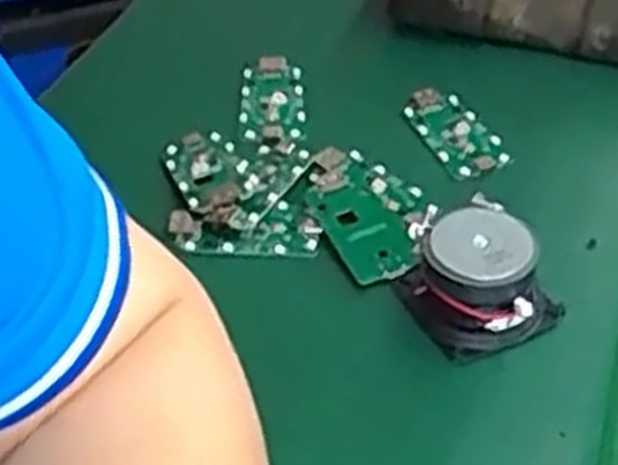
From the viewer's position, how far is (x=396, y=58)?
1.850 ft

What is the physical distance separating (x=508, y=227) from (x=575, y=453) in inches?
3.53

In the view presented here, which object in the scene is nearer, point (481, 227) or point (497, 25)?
point (481, 227)

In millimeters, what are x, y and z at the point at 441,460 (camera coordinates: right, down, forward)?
(47, 81, 381)

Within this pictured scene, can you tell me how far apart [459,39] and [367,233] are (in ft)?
0.536

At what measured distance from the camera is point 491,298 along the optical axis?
39.8cm

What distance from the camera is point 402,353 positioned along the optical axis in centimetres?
41.5

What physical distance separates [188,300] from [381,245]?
0.482 feet

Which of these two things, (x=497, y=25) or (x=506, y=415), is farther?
(x=497, y=25)

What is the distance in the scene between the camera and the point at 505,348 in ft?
1.333

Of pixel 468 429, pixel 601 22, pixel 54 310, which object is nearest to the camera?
pixel 54 310

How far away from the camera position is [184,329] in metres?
0.309

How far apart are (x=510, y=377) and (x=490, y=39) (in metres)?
0.228

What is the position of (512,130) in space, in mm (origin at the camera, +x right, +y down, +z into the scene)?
(98, -49, 508)

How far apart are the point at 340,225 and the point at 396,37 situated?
158mm

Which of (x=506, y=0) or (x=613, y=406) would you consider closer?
(x=613, y=406)

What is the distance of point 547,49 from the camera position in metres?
0.561

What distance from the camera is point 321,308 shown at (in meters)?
0.435

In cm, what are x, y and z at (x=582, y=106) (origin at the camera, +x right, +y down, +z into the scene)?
(13.9, -6.4, 53.4)

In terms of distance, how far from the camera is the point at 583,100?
53.7cm

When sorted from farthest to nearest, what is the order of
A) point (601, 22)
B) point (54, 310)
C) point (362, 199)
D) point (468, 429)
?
point (601, 22) > point (362, 199) > point (468, 429) > point (54, 310)

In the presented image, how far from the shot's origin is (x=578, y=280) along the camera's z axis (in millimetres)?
443

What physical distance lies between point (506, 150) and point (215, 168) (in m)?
0.136
